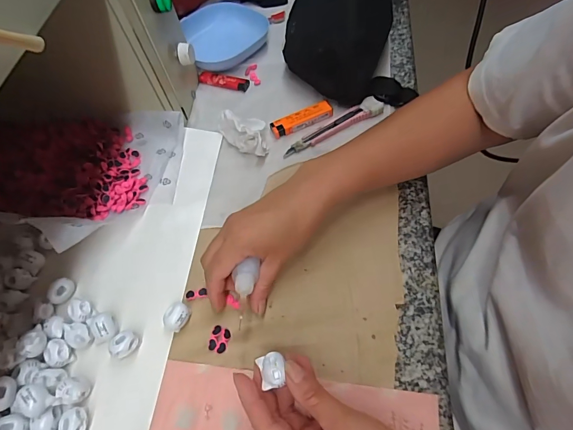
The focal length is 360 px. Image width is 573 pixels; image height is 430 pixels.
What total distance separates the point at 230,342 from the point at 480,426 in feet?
0.788

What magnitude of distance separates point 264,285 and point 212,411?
116 millimetres

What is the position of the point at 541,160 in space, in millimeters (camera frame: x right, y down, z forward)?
(202, -43, 293)

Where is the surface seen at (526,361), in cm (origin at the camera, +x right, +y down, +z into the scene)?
(17.6, 10.8, 27.1)

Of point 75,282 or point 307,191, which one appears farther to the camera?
point 75,282

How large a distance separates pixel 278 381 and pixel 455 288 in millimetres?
218

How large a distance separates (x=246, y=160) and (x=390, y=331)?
0.251 m

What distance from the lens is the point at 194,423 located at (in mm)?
311

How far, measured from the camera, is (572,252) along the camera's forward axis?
256 millimetres

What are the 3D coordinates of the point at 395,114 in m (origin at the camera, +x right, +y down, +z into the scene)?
(0.110, -0.101, 0.370)

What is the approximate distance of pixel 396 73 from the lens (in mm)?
499

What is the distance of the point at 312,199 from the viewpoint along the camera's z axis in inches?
12.84

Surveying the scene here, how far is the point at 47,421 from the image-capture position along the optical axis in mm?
292

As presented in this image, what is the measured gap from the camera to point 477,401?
338mm

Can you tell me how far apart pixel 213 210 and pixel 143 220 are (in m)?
0.078

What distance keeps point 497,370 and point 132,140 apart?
0.466 metres

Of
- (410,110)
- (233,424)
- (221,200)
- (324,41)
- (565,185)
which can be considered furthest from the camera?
(324,41)

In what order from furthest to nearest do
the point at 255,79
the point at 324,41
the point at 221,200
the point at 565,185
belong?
the point at 255,79, the point at 324,41, the point at 221,200, the point at 565,185

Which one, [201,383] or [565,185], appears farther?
[201,383]

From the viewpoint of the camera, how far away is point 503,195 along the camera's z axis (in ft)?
1.226

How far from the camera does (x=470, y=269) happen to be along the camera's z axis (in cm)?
37.6

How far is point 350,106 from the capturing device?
46.2 centimetres

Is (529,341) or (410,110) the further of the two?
(410,110)
